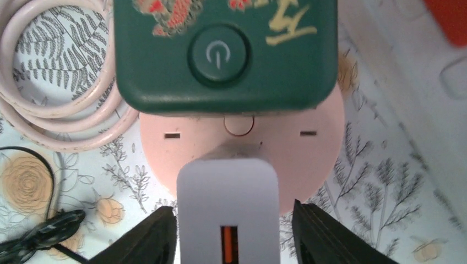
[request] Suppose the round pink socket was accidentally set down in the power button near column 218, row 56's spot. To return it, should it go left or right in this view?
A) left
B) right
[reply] B
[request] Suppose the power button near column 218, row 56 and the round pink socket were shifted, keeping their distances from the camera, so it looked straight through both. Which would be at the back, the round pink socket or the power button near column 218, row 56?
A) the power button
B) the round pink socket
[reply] B
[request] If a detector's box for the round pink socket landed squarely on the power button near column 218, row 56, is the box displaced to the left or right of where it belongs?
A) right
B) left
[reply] B
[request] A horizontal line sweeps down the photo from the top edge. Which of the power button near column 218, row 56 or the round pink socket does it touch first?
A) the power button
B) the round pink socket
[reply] A
